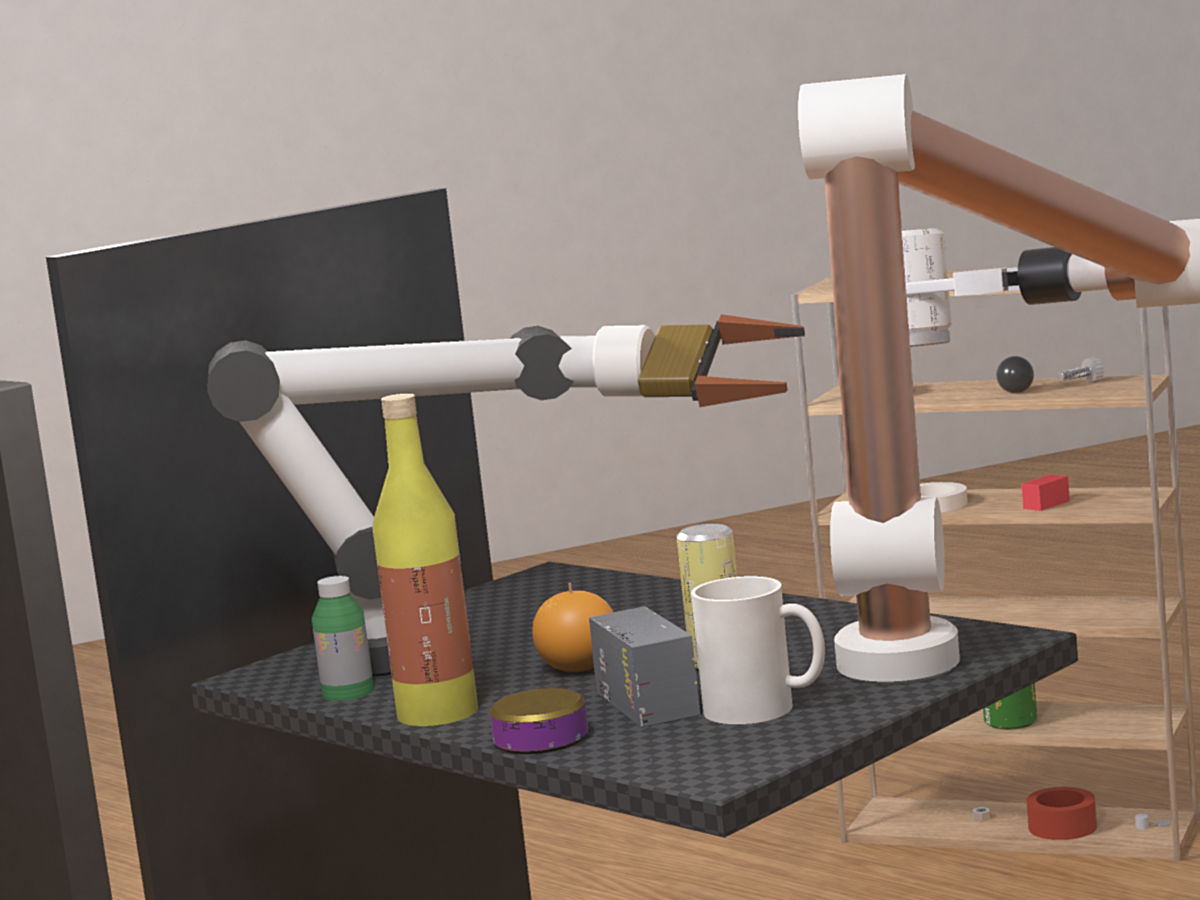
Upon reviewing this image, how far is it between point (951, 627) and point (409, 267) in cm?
85.3

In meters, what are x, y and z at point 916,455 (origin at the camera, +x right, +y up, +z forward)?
(0.288, -0.005, 2.059)

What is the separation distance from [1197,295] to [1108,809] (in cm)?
152.3

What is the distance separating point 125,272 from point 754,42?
3696 millimetres

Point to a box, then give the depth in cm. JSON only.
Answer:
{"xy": [644, 666], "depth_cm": 200.0}

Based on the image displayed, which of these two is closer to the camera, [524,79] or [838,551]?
[838,551]

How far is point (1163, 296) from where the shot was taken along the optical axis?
2.308m

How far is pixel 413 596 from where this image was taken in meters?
2.057

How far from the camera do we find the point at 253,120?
212.32 inches

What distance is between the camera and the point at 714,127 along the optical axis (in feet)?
19.114

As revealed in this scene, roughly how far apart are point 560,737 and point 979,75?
443.2 centimetres

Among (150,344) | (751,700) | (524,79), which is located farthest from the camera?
(524,79)

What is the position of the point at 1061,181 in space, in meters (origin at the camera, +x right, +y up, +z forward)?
(0.443, 0.258, 2.173)

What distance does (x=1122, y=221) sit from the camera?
222.0 centimetres

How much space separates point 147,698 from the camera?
240.3 cm

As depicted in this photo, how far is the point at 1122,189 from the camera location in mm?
6297

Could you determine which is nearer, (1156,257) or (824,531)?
(1156,257)

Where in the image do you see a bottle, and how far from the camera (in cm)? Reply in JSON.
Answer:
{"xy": [421, 582], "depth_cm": 205.4}

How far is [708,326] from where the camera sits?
2.371 m
